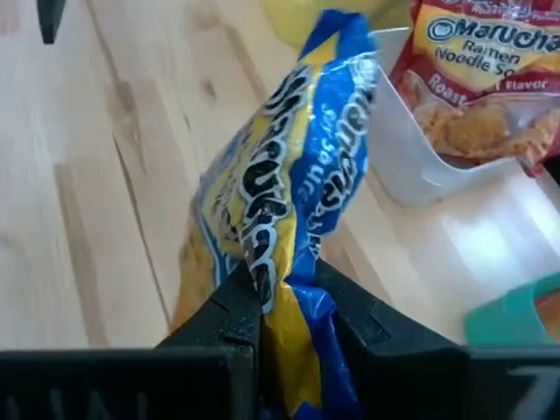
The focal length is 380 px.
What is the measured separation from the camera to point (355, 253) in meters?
0.276

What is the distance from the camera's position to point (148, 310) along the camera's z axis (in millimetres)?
222

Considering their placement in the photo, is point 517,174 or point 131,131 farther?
point 517,174

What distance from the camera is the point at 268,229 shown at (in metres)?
0.087

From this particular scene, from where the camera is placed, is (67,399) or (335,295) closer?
(67,399)

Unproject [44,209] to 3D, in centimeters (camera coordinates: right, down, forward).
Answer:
(-15.0, 0.0, 23.3)

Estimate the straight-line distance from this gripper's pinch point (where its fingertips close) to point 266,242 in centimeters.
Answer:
2.7

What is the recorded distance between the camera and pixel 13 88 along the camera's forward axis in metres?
0.265

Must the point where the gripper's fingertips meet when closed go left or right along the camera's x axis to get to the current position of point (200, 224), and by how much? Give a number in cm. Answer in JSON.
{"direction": "left", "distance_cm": 2.9}

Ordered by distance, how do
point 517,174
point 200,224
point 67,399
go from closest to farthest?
point 67,399 → point 200,224 → point 517,174

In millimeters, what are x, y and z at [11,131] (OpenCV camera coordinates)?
(-187, -55, 250)

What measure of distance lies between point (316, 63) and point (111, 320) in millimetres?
184

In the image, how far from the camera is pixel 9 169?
0.780 feet

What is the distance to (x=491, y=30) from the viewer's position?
27.3 centimetres

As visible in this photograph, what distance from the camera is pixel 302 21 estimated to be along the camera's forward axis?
34.1cm

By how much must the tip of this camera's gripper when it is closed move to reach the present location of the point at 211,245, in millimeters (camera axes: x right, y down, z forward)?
(-24, -8, 6)

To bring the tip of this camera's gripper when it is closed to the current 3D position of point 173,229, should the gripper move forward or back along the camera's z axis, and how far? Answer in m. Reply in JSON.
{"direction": "forward", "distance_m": 0.139}

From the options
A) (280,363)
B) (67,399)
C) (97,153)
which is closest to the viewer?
(67,399)

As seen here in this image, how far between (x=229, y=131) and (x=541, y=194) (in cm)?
27.8

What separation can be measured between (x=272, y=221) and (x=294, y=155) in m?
0.019

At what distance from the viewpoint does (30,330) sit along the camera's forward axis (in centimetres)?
20.1

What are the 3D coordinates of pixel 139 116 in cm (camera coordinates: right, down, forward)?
(-10.7, -7.1, 28.2)

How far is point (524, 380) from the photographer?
0.125 feet

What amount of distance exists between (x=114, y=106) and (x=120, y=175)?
6.2 centimetres

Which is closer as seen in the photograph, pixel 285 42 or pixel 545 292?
pixel 545 292

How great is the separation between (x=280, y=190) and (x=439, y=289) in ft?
0.745

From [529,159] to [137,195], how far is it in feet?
0.845
